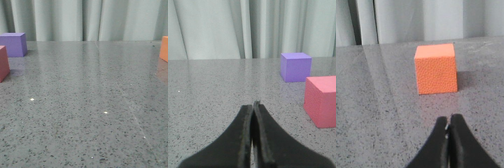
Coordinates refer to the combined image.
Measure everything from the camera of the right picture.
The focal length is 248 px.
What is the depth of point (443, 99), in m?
0.358
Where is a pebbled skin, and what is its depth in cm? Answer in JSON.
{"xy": [436, 68], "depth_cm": 36.2}
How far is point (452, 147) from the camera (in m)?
0.092
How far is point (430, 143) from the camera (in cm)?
8.7
